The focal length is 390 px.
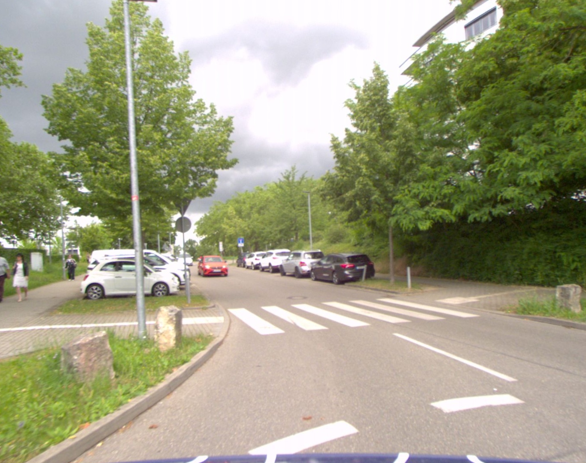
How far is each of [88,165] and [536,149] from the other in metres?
14.1

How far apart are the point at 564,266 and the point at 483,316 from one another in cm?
470

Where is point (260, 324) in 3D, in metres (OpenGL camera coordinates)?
(-0.81, -2.28, -9.43)

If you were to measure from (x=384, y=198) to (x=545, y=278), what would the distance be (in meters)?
6.16

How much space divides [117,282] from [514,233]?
15.0 m

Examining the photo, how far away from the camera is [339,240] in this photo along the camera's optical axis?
32.0 meters

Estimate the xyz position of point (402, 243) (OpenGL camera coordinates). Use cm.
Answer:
(551, -67, -2015)

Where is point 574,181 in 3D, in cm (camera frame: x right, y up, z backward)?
(905, 158, -1332)

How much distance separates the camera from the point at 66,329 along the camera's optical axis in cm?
857

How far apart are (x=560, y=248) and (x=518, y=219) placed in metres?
2.45

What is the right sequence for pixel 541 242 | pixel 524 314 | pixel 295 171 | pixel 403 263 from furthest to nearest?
pixel 295 171 → pixel 403 263 → pixel 541 242 → pixel 524 314

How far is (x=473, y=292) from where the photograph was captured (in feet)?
45.2

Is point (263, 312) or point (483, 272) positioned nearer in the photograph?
point (263, 312)

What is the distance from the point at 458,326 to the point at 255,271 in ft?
80.1

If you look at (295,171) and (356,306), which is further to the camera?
(295,171)

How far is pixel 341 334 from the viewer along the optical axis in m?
8.27

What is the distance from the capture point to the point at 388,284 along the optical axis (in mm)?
16878

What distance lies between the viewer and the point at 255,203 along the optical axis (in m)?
77.0

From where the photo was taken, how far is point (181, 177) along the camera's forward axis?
36.9ft

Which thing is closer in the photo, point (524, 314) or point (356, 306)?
point (524, 314)

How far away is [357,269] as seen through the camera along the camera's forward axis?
17889mm

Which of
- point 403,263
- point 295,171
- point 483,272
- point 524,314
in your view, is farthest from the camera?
point 295,171

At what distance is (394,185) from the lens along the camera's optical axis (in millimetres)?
17703
